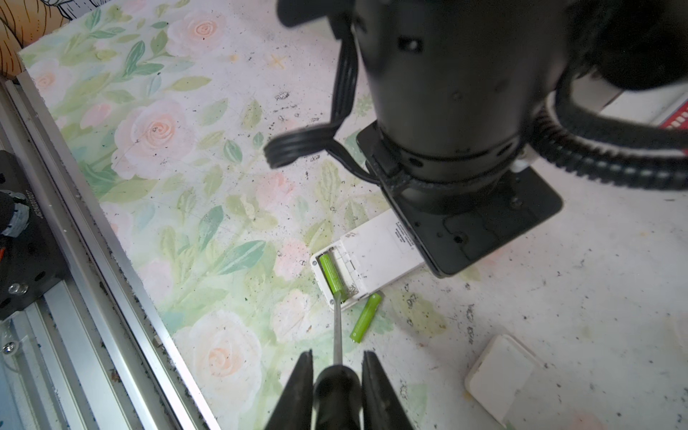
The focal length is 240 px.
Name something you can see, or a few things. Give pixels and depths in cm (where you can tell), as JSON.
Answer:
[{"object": "floral worktop", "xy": [558, 297], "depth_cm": 21.7}, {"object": "thin metal shaft", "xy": [338, 327]}, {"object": "white plastic remote control", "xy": [375, 256], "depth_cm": 21.8}]

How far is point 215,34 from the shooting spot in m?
0.358

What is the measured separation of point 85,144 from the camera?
306mm

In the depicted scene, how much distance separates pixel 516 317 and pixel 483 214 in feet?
0.478

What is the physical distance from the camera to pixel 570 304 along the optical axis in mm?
215

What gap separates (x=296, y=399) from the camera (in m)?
0.069

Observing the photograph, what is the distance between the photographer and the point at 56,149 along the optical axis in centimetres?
30.8

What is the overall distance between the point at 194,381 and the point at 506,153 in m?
0.273

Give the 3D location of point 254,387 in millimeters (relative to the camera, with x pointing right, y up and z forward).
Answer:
(-71, -129, 208)

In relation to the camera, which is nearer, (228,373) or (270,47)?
(228,373)

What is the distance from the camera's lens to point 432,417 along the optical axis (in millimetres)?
194

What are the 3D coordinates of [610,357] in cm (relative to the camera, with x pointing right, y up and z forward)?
(22.8, -10.0, 20.0)

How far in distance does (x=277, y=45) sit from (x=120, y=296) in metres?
0.351

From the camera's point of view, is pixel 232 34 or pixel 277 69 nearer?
pixel 277 69

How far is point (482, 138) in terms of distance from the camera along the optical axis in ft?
0.230

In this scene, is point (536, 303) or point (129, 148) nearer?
point (536, 303)

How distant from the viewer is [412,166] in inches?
3.67

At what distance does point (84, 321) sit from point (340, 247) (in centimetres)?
26.2
